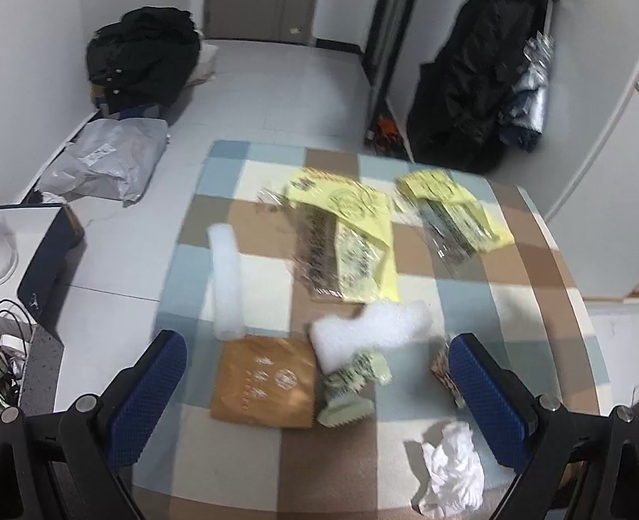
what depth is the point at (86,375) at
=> around 49.8 centimeters
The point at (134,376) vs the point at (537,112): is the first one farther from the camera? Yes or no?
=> no
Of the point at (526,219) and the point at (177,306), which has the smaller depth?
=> the point at (177,306)
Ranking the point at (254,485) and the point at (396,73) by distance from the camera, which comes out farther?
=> the point at (396,73)
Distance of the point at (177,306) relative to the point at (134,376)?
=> around 14.4 centimeters
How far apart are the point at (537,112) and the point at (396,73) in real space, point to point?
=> around 89.9 centimeters
